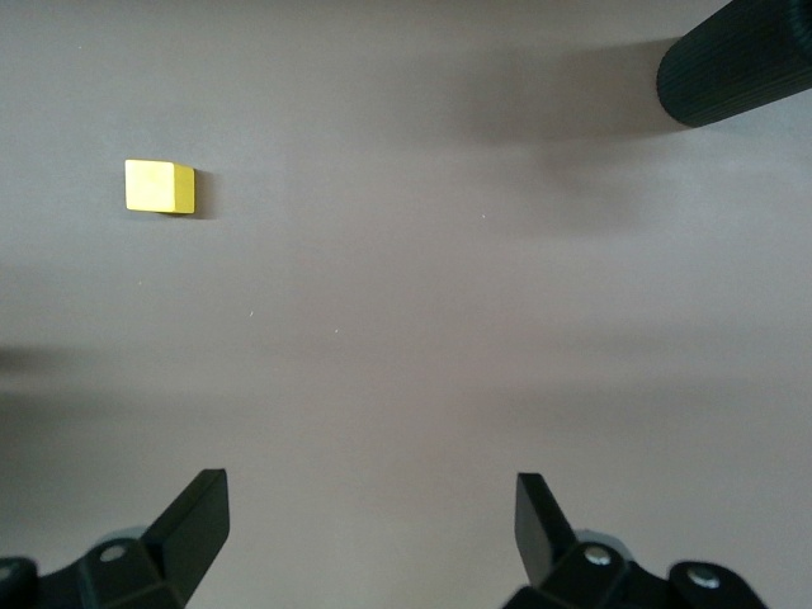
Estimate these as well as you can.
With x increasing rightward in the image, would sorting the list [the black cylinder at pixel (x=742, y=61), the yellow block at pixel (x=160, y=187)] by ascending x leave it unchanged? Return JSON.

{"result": "no"}

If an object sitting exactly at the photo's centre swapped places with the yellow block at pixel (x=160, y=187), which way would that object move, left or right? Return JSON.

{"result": "left"}

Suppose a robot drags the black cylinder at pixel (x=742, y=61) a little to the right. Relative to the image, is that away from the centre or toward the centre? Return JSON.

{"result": "away from the centre"}

